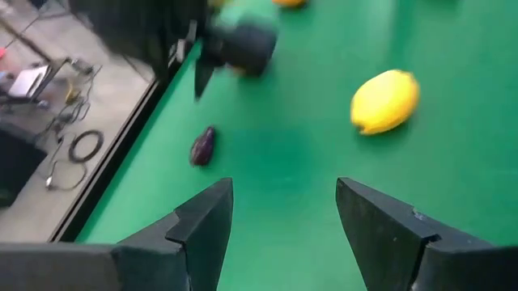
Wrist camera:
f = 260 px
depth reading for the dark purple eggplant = 31 cm.
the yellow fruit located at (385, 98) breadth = 7 cm.
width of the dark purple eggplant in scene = 2 cm.
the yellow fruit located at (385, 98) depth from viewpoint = 23 cm.
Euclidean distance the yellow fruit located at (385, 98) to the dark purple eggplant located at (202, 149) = 20 cm.
